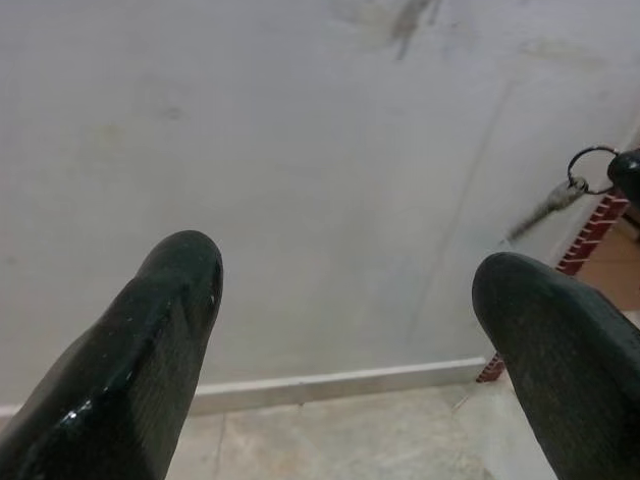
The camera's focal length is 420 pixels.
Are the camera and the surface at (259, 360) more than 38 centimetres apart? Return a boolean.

True

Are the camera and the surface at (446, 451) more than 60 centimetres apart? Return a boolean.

True

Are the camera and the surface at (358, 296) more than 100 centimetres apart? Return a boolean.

False

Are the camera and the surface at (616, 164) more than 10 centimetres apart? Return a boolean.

True

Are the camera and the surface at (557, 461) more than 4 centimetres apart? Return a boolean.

True

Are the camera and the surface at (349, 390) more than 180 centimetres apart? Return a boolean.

False

